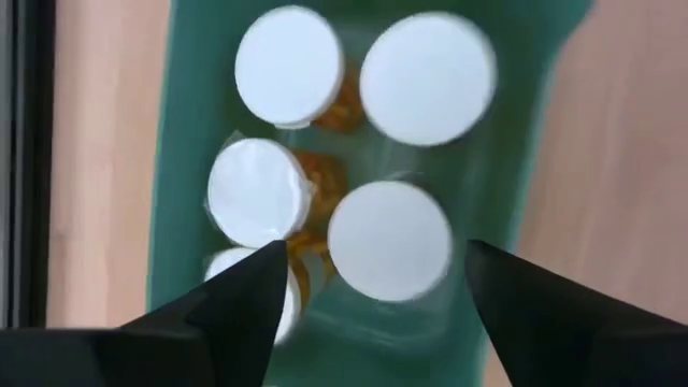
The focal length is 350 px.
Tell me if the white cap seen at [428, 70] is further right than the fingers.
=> Yes
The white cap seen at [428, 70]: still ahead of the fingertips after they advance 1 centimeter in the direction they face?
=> Yes
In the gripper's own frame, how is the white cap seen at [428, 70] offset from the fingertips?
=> 0.017 m right, 0.055 m up, 0.029 m forward
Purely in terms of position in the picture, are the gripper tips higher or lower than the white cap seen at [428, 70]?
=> Lower
